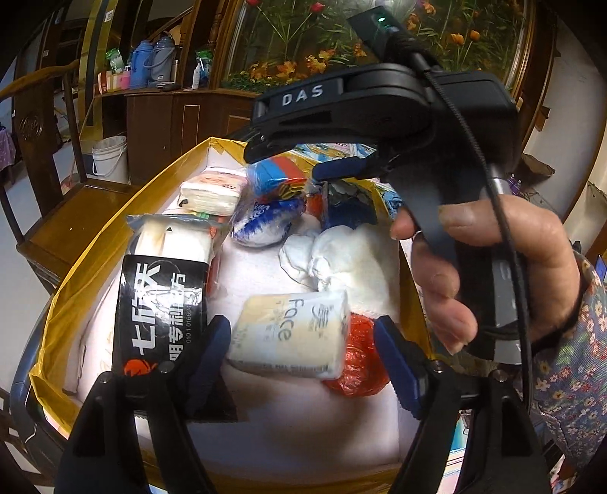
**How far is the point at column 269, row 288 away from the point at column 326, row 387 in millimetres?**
about 84 millimeters

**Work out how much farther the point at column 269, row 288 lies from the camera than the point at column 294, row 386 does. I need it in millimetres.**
about 47 millimeters

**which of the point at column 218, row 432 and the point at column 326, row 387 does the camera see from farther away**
the point at column 326, row 387

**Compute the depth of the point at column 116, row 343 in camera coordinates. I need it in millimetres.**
about 82 millimeters

